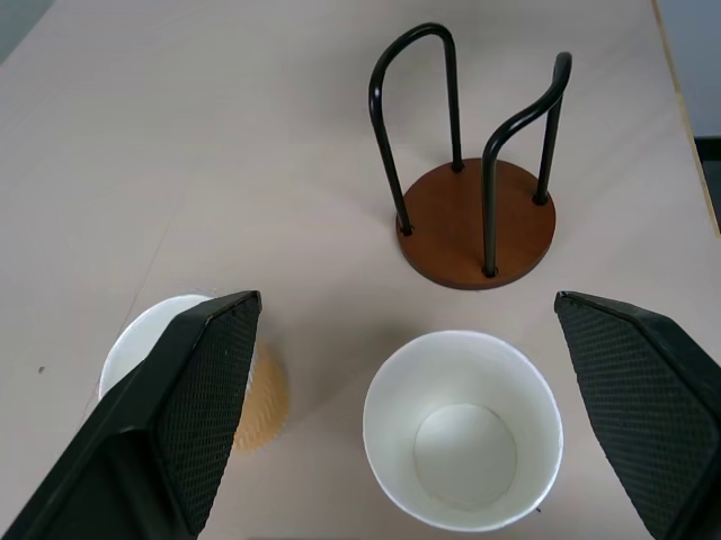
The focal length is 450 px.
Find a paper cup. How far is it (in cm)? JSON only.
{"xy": [464, 432], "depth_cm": 24.4}
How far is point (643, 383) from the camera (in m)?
0.072
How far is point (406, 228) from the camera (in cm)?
29.6
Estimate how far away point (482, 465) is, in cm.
23.3
